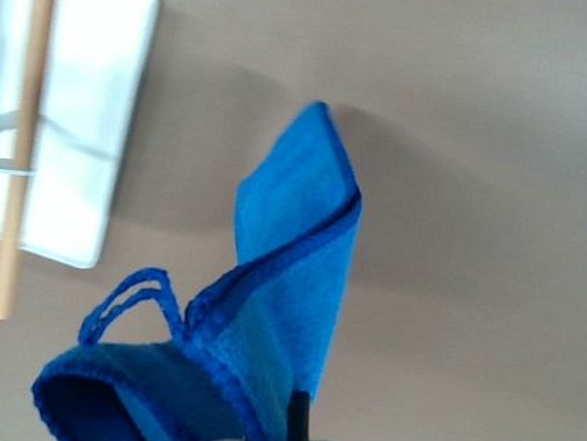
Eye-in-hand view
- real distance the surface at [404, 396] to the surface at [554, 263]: 8 inches
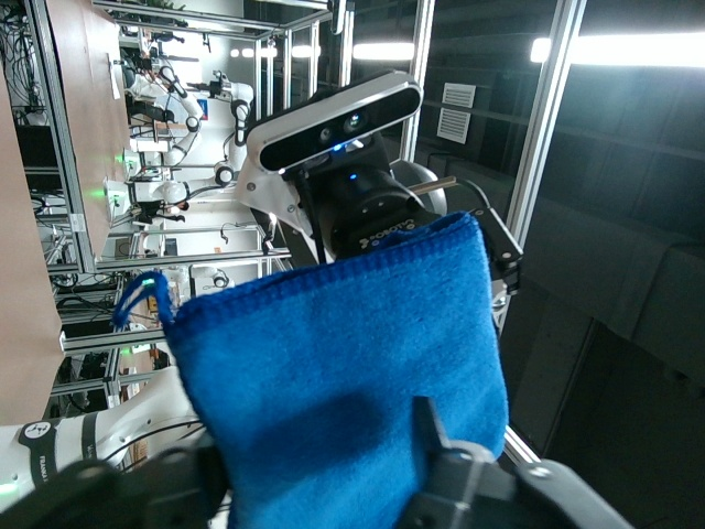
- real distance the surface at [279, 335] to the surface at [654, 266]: 106 inches
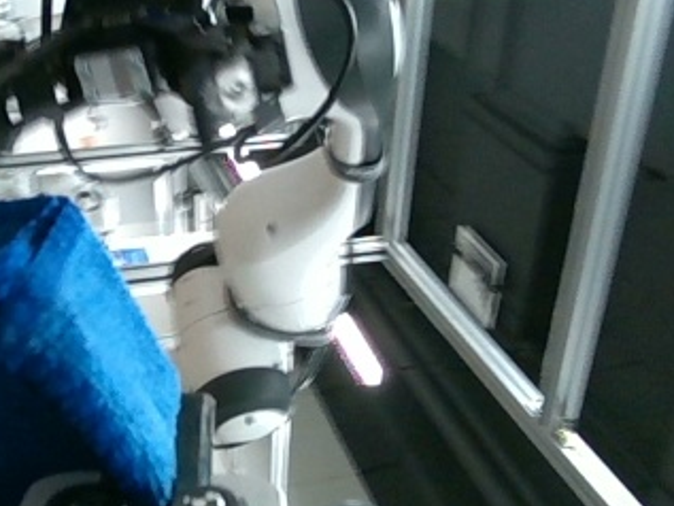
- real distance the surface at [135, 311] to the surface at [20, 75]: 10 inches
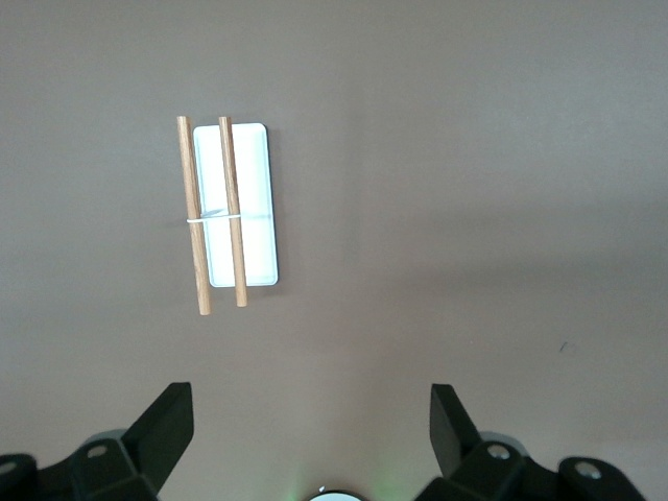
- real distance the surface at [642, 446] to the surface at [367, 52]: 30 inches
